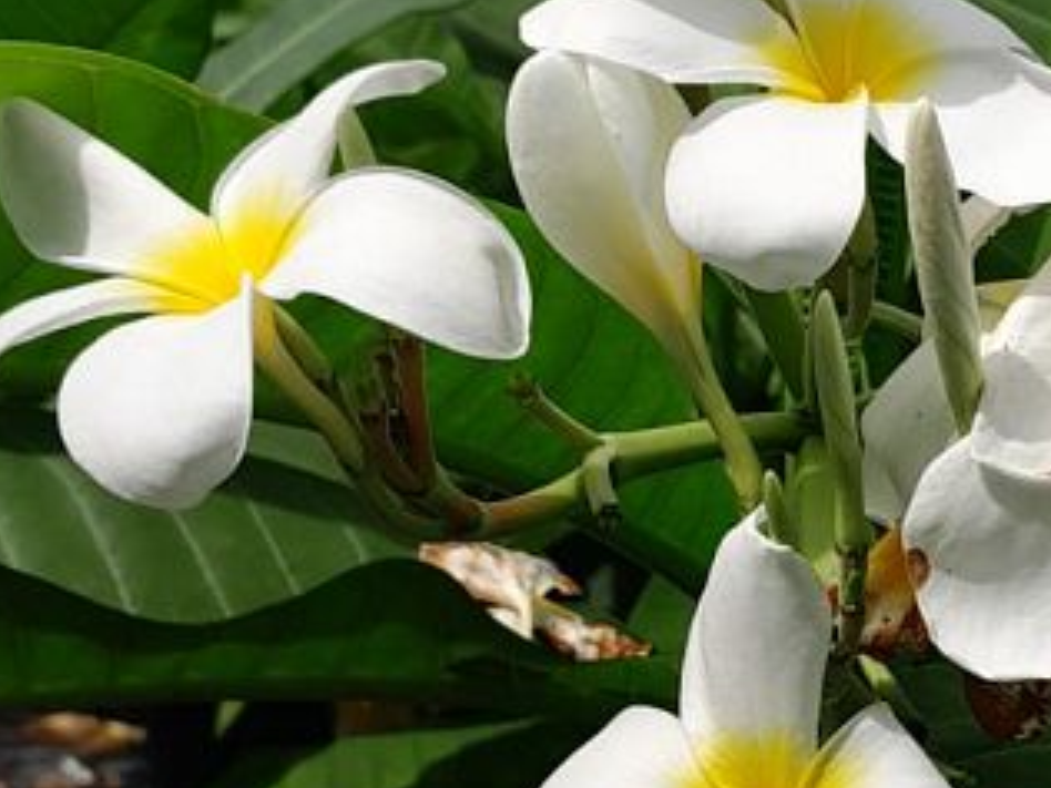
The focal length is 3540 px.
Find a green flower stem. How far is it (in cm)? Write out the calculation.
Pixel: (640, 463)
Edges: (477, 526), (803, 413)
Size in pixels = √((803 - 477)² + (526 - 413)²) = 345 px
Real size ≈ 4.6 cm
Depth = focal length × real size / size in pixels = 3540 × 4.6 / 345 = 47.2 cm
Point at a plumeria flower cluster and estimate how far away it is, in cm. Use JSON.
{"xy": [789, 241], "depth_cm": 39.5}
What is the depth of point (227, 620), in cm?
50.2
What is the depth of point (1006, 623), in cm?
39.7
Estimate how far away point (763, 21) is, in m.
0.430
